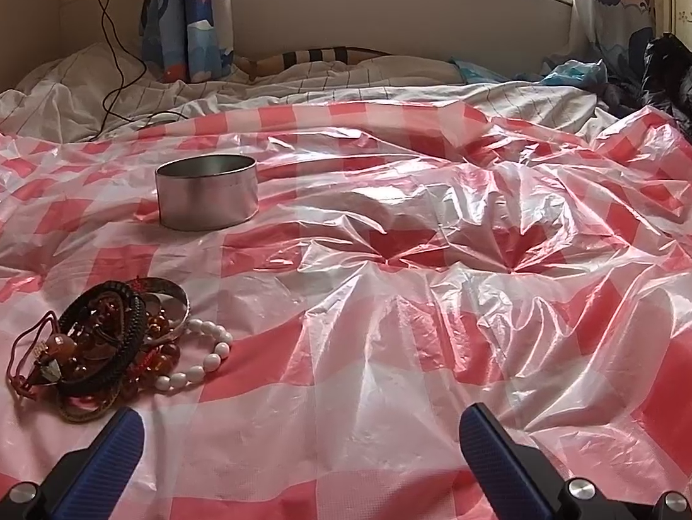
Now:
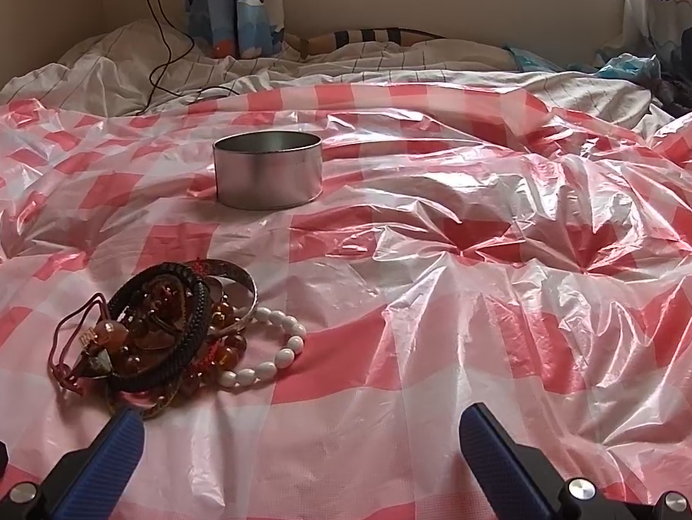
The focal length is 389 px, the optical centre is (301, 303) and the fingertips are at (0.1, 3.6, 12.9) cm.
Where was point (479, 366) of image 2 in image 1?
[386, 362]
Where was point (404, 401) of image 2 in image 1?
[315, 394]
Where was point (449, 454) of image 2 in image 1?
[350, 437]
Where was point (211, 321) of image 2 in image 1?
[148, 332]
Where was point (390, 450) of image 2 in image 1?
[301, 437]
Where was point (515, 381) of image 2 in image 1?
[424, 374]
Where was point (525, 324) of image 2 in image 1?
[441, 322]
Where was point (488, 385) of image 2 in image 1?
[393, 378]
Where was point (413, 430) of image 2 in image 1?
[320, 418]
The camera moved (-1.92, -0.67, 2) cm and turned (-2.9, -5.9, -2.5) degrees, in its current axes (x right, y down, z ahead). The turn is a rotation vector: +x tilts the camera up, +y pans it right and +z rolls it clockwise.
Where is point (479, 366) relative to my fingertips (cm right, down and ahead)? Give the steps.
Same point in image 1: (386, 362)
Lens distortion: too large to triangulate
Depth ≈ 15.1 cm
Right of the camera ≈ 7.5 cm
Down from the camera ≈ 2.7 cm
From the fingertips = (right, down, depth) - fingertips = (7.5, 2.7, 15.1) - (0.1, 3.6, 12.9) = (7.4, -0.9, 2.2) cm
Between the fingers? no
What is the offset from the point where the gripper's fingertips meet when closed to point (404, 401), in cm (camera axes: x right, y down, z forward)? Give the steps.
Same point in image 1: (315, 394)
Lens distortion: too large to triangulate
Depth ≈ 14.4 cm
Right of the camera ≈ 4.0 cm
Down from the camera ≈ 3.8 cm
From the fingertips = (right, down, depth) - fingertips = (4.0, 3.8, 14.4) - (0.1, 3.6, 12.9) = (3.9, 0.2, 1.5) cm
Between the fingers? maybe
